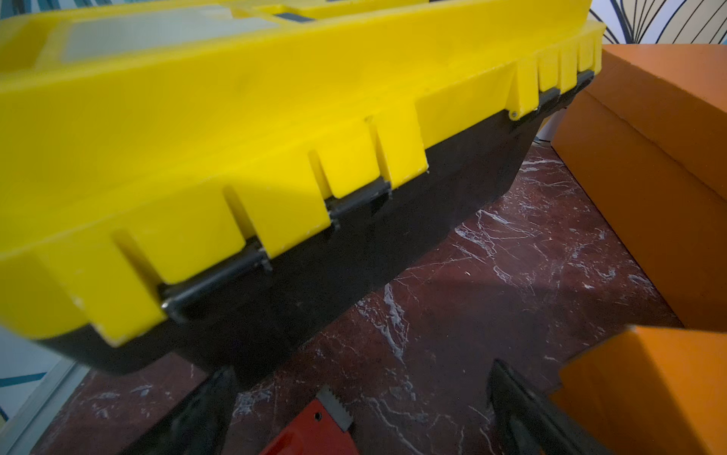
### I'm trying to aim at the orange shoebox at (640,144) — tell me the sideways and up/down shift.
Right: 26.0 cm, then up: 4.5 cm

### Can you tell how far the yellow plastic toolbox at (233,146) is from the camera?
7.6 cm

### Is the robot's tool lined up with the yellow plastic toolbox, allowing 5 cm of error? True or false?
False

### Teleop check — nudging the hand 40 cm forward, would it still be short of the orange shoebox at (640,144)? True or false?
False

